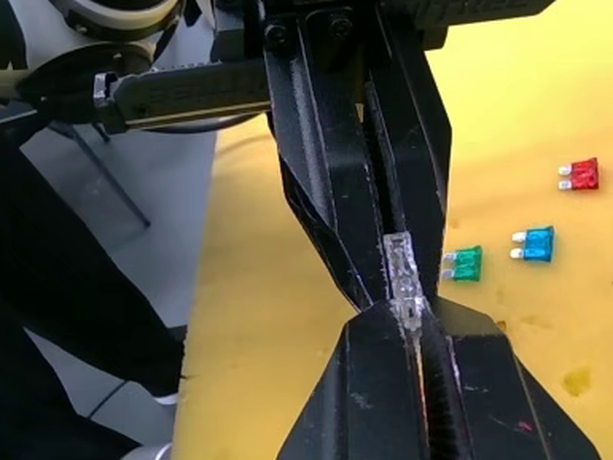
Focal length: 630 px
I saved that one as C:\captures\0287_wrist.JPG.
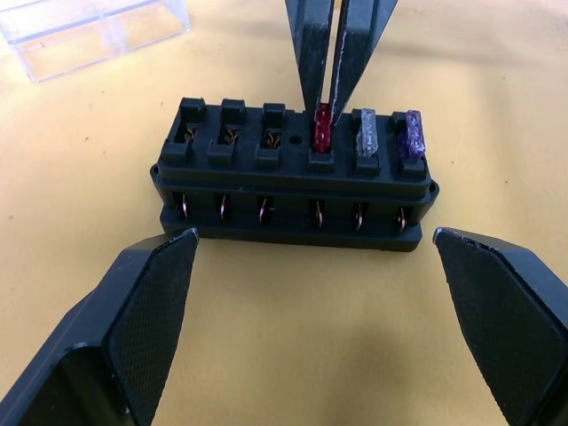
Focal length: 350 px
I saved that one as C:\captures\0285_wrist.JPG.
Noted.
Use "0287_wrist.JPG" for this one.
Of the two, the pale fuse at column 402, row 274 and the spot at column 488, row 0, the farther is the spot at column 488, row 0.
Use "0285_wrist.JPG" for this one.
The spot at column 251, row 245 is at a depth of 13.3cm.
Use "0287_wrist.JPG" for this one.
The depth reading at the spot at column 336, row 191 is 11.1cm.
